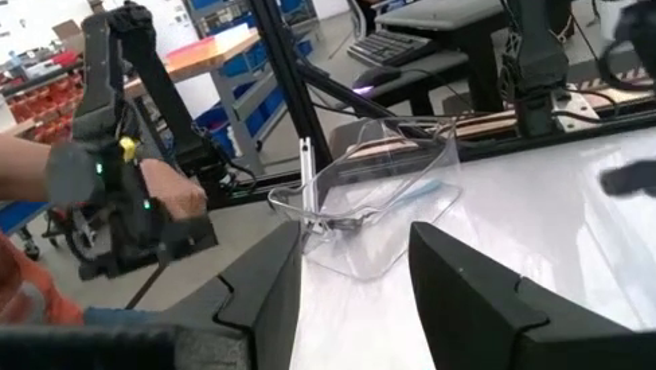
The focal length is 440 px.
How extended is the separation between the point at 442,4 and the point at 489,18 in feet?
1.01

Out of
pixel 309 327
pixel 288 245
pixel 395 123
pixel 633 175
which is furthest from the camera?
pixel 395 123

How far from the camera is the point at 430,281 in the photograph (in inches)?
3.55

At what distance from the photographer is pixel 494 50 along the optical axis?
1.05 metres

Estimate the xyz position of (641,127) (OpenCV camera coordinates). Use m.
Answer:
(0.453, -0.084, 0.633)

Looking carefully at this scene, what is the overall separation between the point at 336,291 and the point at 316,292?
28 millimetres

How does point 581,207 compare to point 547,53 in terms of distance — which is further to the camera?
point 547,53

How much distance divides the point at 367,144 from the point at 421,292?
2.378ft

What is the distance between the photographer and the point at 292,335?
0.10 m

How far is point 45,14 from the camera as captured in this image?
382.1cm

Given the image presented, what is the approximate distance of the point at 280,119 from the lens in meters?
3.20

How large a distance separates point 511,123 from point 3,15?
14.723 ft

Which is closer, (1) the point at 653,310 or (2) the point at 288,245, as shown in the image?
(2) the point at 288,245

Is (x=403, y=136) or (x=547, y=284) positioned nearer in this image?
(x=547, y=284)

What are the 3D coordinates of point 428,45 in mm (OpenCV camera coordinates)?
(258, -362, 1114)

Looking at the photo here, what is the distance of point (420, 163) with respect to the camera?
2.454ft

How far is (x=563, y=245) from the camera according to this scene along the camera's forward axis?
48.8 centimetres

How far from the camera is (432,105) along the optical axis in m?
1.08

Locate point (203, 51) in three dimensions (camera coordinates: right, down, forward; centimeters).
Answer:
(-73.6, -78.7, 250.6)

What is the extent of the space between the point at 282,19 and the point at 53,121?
10.060ft

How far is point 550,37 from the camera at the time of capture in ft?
1.94

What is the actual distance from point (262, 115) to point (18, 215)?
62.34 inches

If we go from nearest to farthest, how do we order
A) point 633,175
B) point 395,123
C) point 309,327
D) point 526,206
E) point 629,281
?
point 633,175, point 629,281, point 309,327, point 526,206, point 395,123
